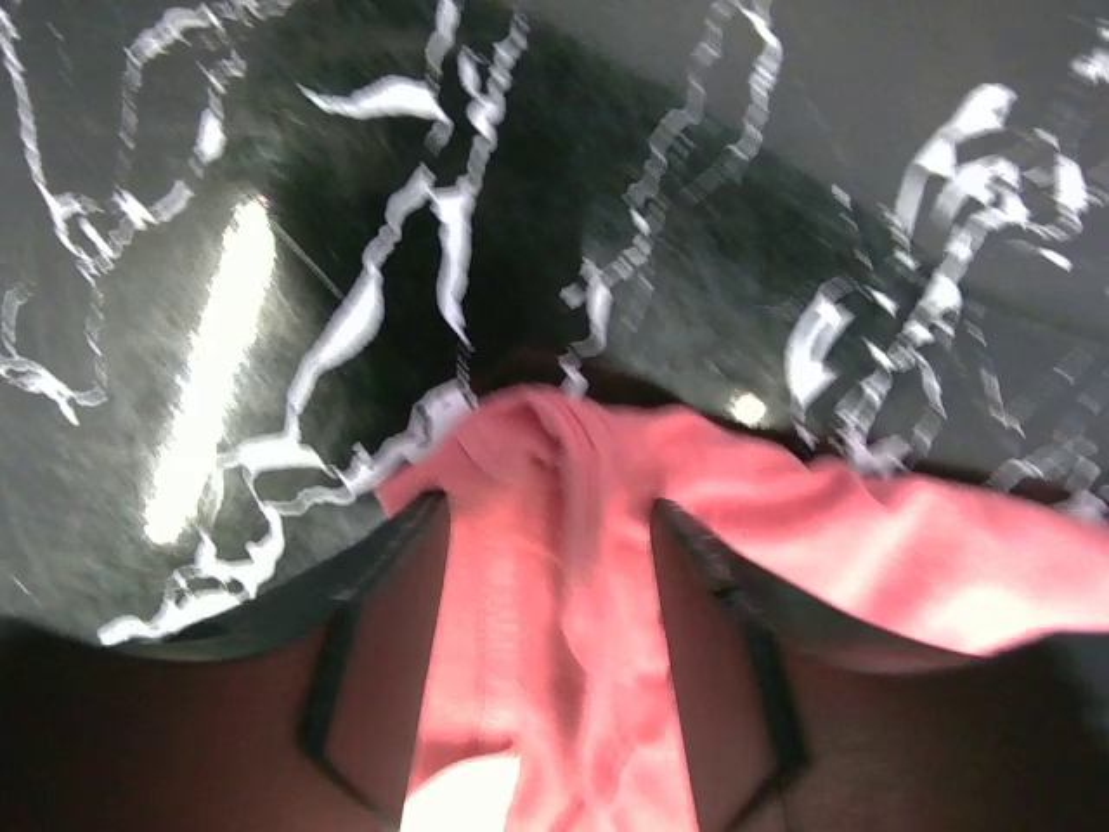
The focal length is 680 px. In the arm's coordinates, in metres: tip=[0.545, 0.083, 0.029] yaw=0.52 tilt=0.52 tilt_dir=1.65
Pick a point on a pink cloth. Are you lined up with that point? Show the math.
Pink cloth: at (548, 671)
Spot straight below the gripper: (548, 509)
Offset right in the picture: about -0.001 m
Offset up in the picture: about -0.044 m
Picture right, in the arm's axes = (cos(yaw), sin(yaw)) = (cos(0.52), sin(0.52)) = (0.868, 0.497)
Picture up, in the arm's axes = (-sin(yaw), cos(yaw)) = (-0.497, 0.868)
Move = offset right * picture right + offset up * picture up = -0.001 * (0.868, 0.497) + (-0.044) * (-0.497, 0.868) = (0.021, -0.039) m
Goal = tip + move = (0.545, 0.083) + (0.021, -0.039) = (0.566, 0.044) m
Length of the move = sqrt(0.021^2 + (-0.039)^2) = 0.044 m
Lined up (within 0.02 m)? 0.044 >= 0.02, so no
